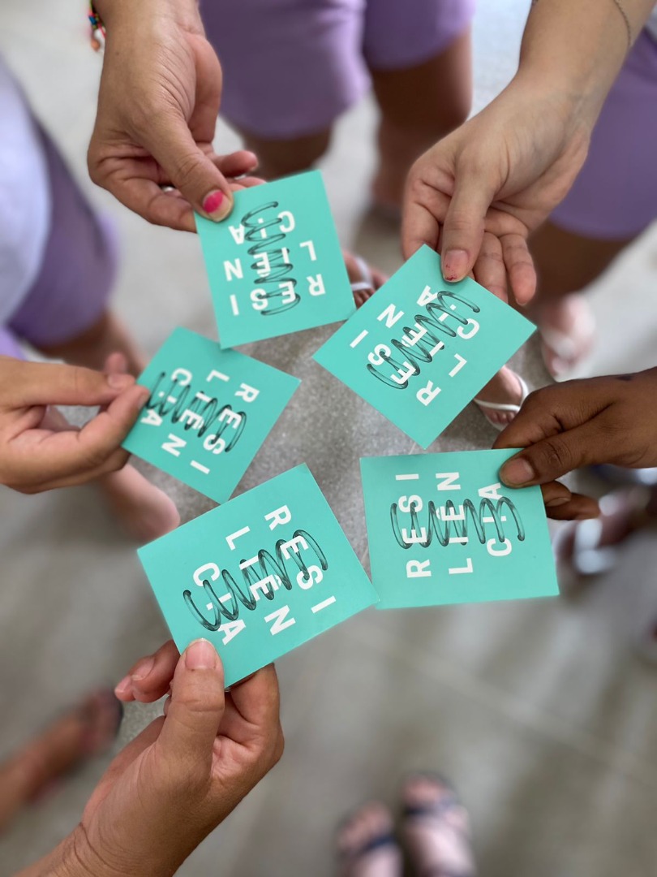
distance camera pixel (388, 506)
Answer: 39.4 centimetres
Which is more close to camera, pixel (264, 304) or pixel (652, 174)?
Answer: Pixel (264, 304)
Tell me how far into the scene the teal card at pixel (258, 574) sits, measured from the camera.
Answer: 38.2 centimetres
Work out how far pixel (264, 304) is from the teal card at pixel (258, 574).
Answer: 13.2 centimetres
I'd like the distance from the camera to pixel (330, 275).
Answer: 42.0 centimetres
